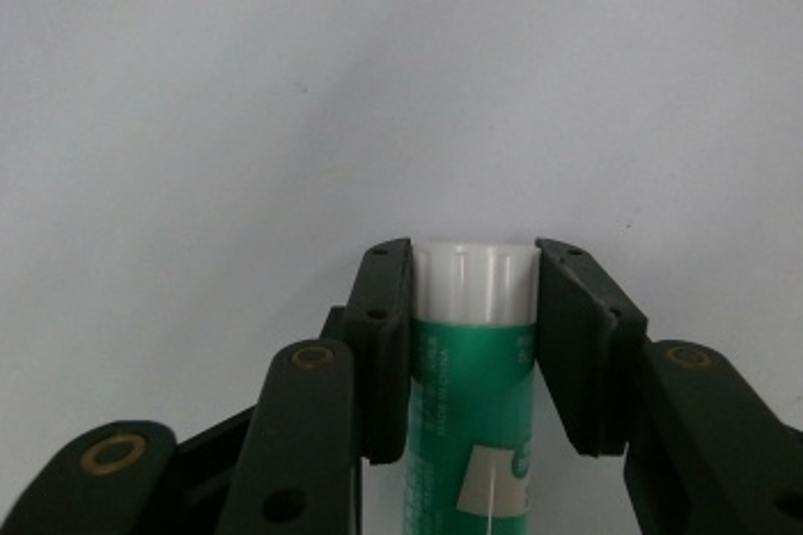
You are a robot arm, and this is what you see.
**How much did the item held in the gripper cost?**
The photo doesn't show what it cost, so I can't tell.

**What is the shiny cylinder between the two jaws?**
A green tube with a white end, like a glue stick.

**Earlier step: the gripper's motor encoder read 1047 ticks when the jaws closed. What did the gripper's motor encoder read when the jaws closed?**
It read 1047 ticks when the jaws closed.

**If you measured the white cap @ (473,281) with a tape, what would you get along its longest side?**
About 0.021 m.

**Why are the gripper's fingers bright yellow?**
They aren't yellow; they're black.

